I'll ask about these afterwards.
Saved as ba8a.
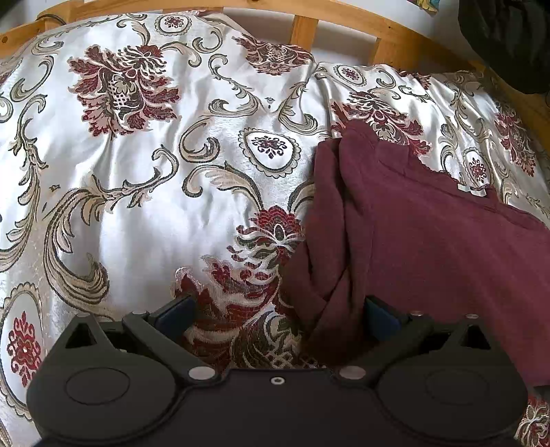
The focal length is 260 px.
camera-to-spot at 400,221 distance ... 19 cm
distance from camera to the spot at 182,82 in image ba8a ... 28 cm
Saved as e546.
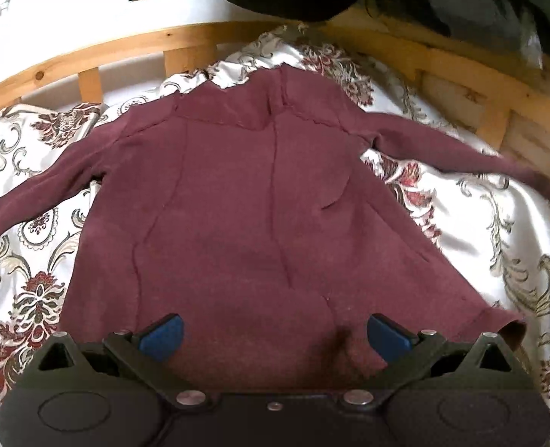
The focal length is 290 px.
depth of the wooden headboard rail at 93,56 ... 41 cm
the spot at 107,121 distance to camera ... 41 cm
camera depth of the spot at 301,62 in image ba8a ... 37 cm
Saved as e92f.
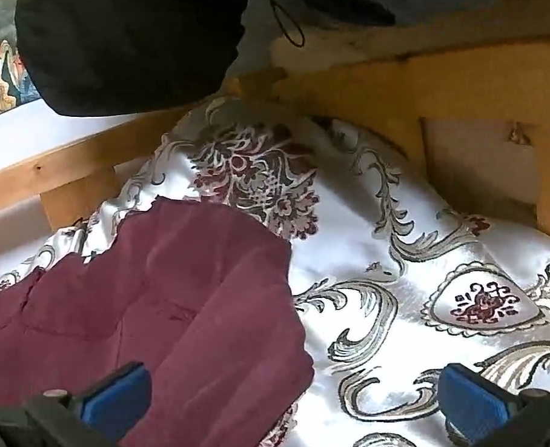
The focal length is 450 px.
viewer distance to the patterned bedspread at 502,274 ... 23 cm
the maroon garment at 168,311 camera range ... 34 cm
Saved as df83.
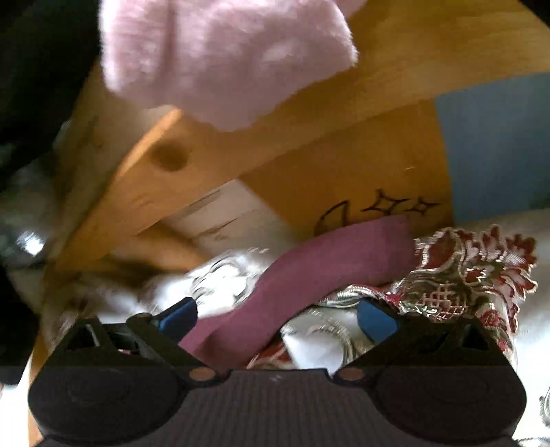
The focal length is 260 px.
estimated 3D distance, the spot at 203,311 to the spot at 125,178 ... 16 cm
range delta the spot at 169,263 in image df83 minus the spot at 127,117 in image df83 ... 12 cm
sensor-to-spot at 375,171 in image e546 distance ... 31 cm
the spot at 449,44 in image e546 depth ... 34 cm
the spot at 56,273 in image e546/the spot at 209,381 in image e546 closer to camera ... the spot at 209,381 in image e546
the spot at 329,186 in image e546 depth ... 31 cm
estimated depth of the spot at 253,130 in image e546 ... 39 cm
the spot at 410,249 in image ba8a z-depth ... 18 cm
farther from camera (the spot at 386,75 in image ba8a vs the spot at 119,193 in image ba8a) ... the spot at 386,75 in image ba8a
